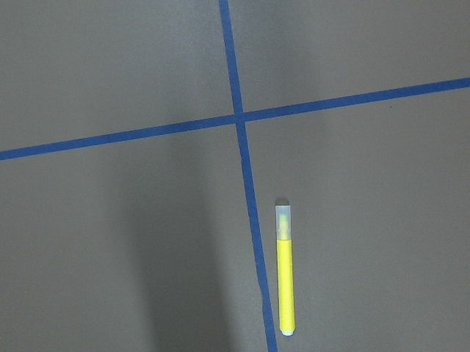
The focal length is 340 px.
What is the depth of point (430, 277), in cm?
35.5
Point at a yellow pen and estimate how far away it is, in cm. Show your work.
Position in the image: (284, 268)
Opposite edges: (283, 204), (287, 336)
Span in the image = √((287 - 283)² + (336 - 204)²) = 132 px
Actual span ≈ 14.0 cm
Distance from the camera = focal length · actual span / span in the image = 340 · 14.0 / 132 = 36.1 cm
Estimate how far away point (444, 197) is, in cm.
35.5
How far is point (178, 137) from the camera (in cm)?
37.3
